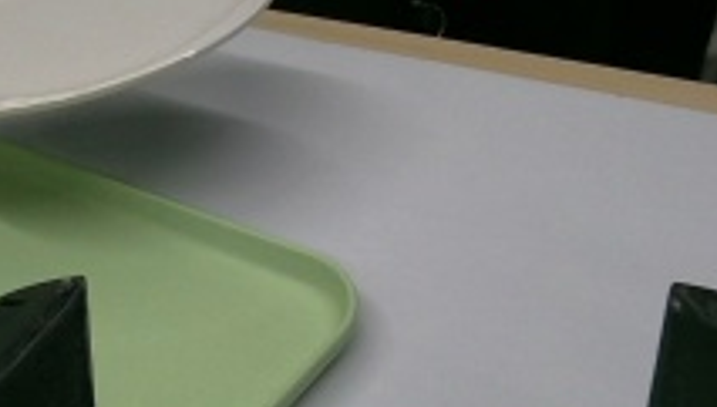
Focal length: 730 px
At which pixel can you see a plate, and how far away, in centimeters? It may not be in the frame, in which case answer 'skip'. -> 69,18, 36.8 centimetres
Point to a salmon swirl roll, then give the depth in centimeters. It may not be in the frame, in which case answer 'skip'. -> skip
